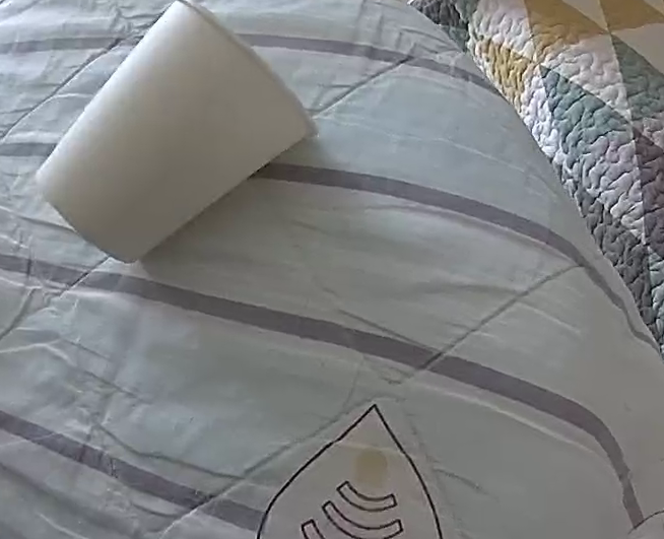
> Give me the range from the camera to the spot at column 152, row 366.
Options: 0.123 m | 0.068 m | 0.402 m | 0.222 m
0.222 m
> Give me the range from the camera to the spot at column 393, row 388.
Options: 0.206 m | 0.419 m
0.206 m
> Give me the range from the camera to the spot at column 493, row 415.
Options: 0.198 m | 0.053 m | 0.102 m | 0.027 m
0.198 m
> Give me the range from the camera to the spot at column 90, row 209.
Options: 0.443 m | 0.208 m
0.208 m
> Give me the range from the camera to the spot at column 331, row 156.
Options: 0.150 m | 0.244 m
0.244 m
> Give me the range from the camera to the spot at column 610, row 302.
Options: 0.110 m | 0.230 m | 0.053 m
0.230 m
